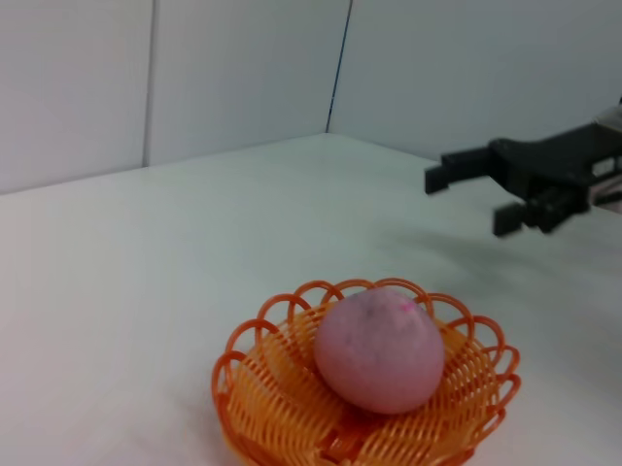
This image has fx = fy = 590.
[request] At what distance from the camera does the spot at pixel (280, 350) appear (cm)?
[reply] 31.7
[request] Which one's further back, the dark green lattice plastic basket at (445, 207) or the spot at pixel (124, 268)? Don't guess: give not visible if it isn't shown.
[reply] not visible
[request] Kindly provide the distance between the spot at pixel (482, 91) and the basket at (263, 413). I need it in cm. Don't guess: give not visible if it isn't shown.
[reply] 65.4
